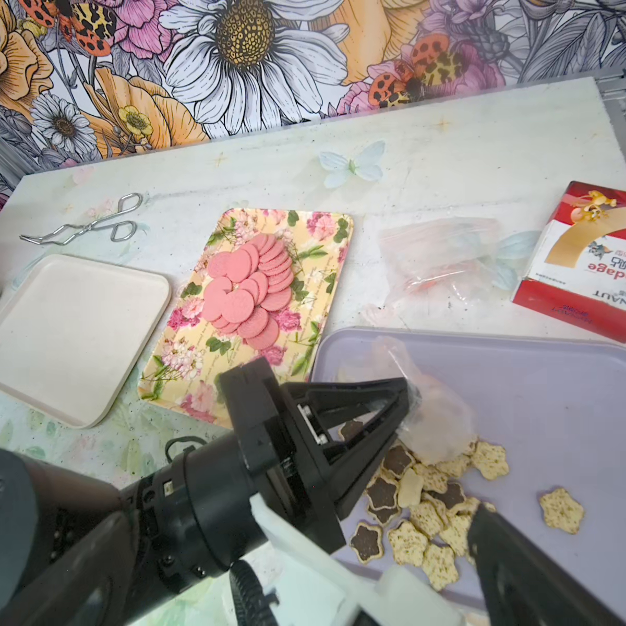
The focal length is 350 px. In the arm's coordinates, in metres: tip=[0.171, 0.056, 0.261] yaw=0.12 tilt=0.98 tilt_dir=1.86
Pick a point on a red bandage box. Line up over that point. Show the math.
Red bandage box: at (602, 254)
Where the gripper would land: (376, 531)
Gap right in the picture ≈ 0.235 m
Gap up in the picture ≈ 0.218 m
Picture right, in the arm's axes = (cos(yaw), sin(yaw)) = (cos(0.12), sin(0.12)) = (0.993, 0.120)
Picture up, in the arm's axes = (-sin(yaw), cos(yaw)) = (-0.120, 0.993)
Move = gap right × picture right + gap up × picture up = 0.235 × (0.993, 0.120) + 0.218 × (-0.120, 0.993) = (0.207, 0.245) m
Target = tip + move = (0.171, 0.056) + (0.207, 0.245) = (0.378, 0.301) m
Length of the move = √(0.207² + 0.245²) = 0.321 m
Already lined up (within 0.02 m)? 0.321 ≥ 0.02, so no
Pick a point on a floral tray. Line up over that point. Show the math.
Floral tray: at (322, 239)
Where the gripper would land: (376, 531)
Gap right in the picture ≈ -0.045 m
Gap up in the picture ≈ 0.324 m
Picture right, in the arm's axes = (cos(yaw), sin(yaw)) = (cos(0.12), sin(0.12)) = (0.993, 0.120)
Picture up, in the arm's axes = (-sin(yaw), cos(yaw)) = (-0.120, 0.993)
Move = gap right × picture right + gap up × picture up = -0.045 × (0.993, 0.120) + 0.324 × (-0.120, 0.993) = (-0.084, 0.316) m
Target = tip + move = (0.171, 0.056) + (-0.084, 0.316) = (0.087, 0.372) m
Length of the move = √((-0.084)² + 0.316²) = 0.327 m
Already lined up (within 0.02 m)? 0.327 ≥ 0.02, so no
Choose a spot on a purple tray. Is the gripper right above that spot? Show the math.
Purple tray: at (598, 412)
Where the gripper would land: (376, 531)
Gap right in the picture ≈ 0.201 m
Gap up in the picture ≈ 0.088 m
Picture right, in the arm's axes = (cos(yaw), sin(yaw)) = (cos(0.12), sin(0.12)) = (0.993, 0.120)
Picture up, in the arm's axes = (-sin(yaw), cos(yaw)) = (-0.120, 0.993)
Move = gap right × picture right + gap up × picture up = 0.201 × (0.993, 0.120) + 0.088 × (-0.120, 0.993) = (0.189, 0.112) m
Target = tip + move = (0.171, 0.056) + (0.189, 0.112) = (0.360, 0.168) m
Length of the move = √(0.189² + 0.112²) = 0.220 m
Lined up (within 0.02 m)? 0.220 ≥ 0.02, so no
